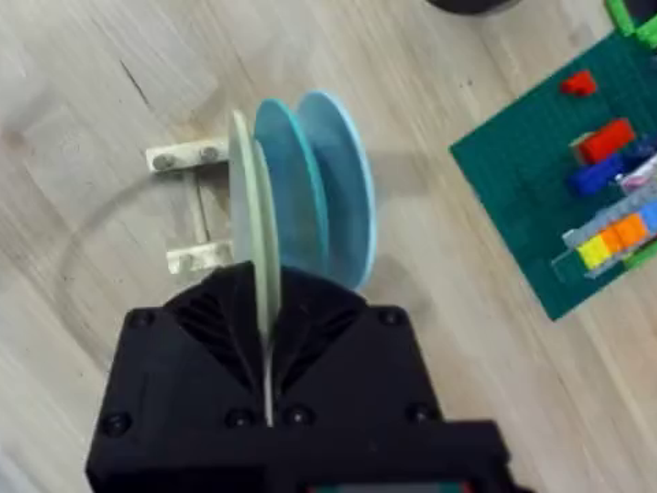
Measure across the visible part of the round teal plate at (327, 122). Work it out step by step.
True size ≈ 9.9 cm
Edges: (325, 94), (360, 286)
Apparent size = √((360 - 325)² + (286 - 94)²) = 195 px
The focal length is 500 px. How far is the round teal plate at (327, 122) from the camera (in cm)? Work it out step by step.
Distance = focal length × true size / apparent size = 500 × 9.9 / 195 = 25.4 cm
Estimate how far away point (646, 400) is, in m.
0.410
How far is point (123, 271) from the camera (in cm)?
34.5
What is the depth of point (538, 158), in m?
0.360
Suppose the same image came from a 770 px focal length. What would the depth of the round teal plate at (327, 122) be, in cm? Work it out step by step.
Distance = focal length × true size / apparent size = 770 × 9.9 / 195 = 39.1 cm
